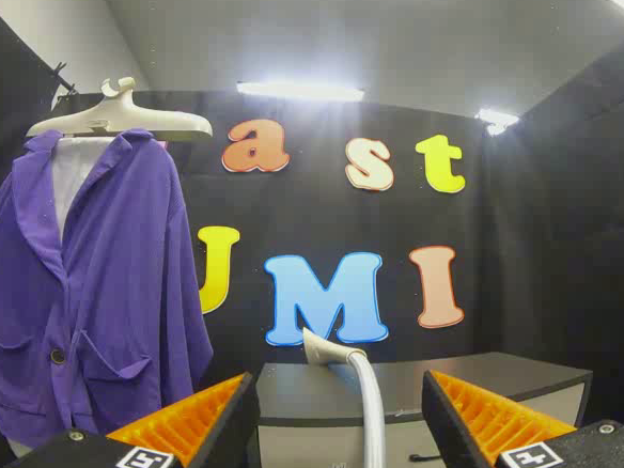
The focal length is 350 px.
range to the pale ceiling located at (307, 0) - 1949 mm
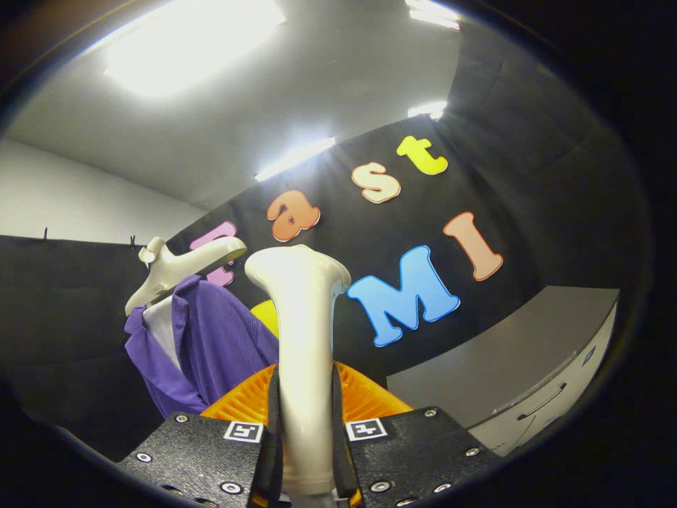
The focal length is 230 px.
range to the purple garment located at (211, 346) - 285 mm
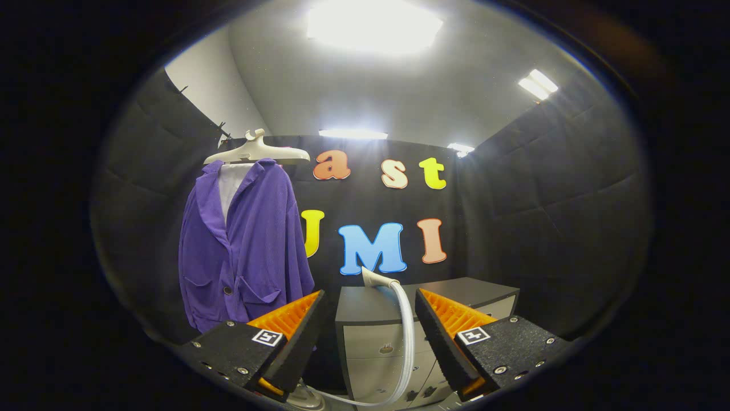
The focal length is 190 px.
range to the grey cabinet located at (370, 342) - 315 mm
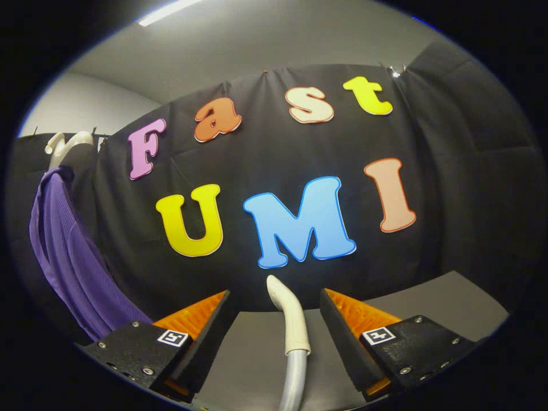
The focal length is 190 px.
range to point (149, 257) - 692 mm
